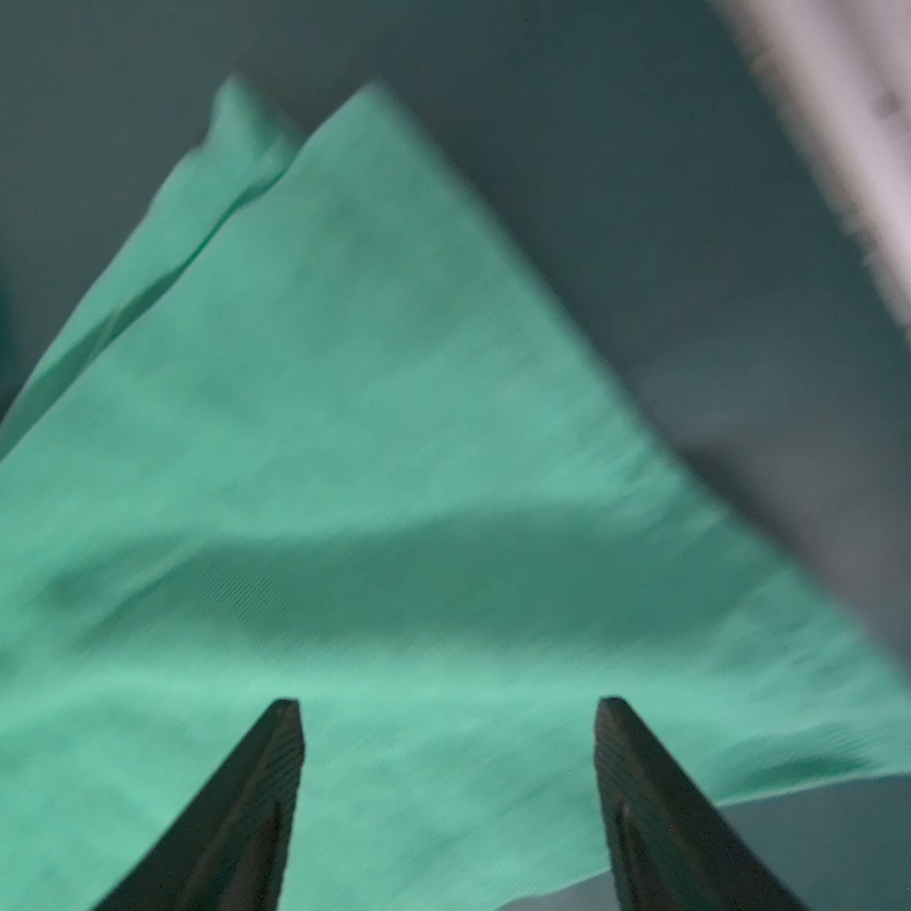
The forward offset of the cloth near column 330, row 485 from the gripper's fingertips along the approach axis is 7.5 centimeters.
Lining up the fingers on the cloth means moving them 3.0 centimeters to the left and 0.7 centimeters up.
